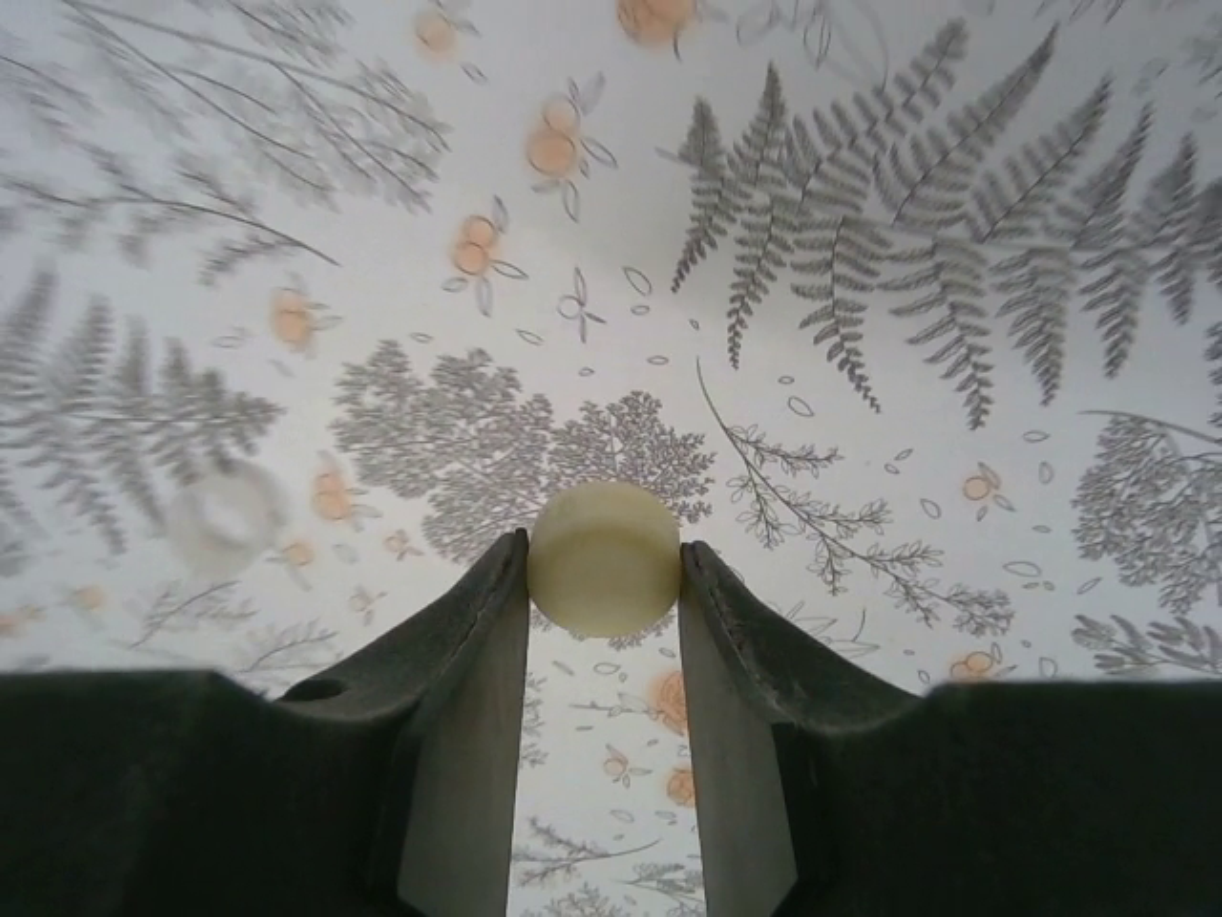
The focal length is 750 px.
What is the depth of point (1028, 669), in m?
0.243
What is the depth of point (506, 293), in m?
0.217
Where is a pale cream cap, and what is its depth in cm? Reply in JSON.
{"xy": [604, 556], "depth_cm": 13.6}
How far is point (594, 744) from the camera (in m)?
0.273
